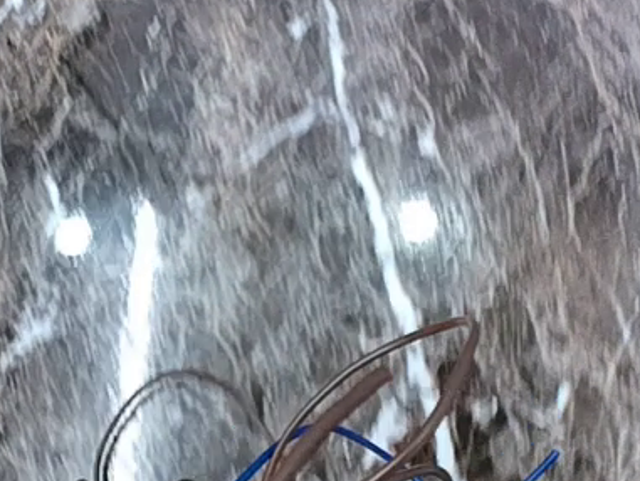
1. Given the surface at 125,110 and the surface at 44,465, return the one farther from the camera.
surface at 125,110
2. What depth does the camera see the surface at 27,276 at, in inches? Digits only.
7.4
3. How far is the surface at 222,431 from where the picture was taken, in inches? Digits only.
6.5
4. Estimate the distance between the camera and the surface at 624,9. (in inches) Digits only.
8.4
